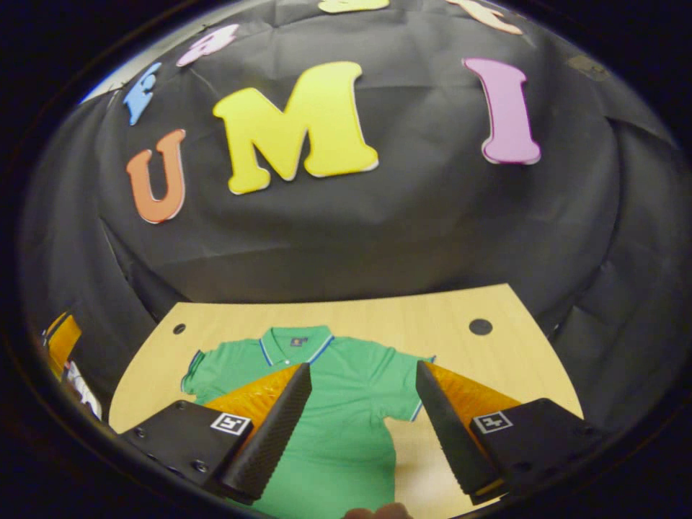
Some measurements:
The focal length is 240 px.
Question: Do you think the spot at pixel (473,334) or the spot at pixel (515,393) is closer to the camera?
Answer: the spot at pixel (515,393)

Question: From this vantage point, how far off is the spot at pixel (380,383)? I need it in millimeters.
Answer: 355 mm

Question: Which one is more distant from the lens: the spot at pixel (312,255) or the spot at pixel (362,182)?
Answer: the spot at pixel (312,255)

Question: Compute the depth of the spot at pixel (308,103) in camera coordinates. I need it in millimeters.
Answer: 364 mm

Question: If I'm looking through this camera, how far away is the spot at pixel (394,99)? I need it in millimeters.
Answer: 336 mm

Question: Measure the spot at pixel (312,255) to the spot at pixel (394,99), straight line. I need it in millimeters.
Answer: 431 mm

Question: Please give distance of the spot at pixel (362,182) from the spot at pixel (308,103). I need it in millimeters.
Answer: 230 mm

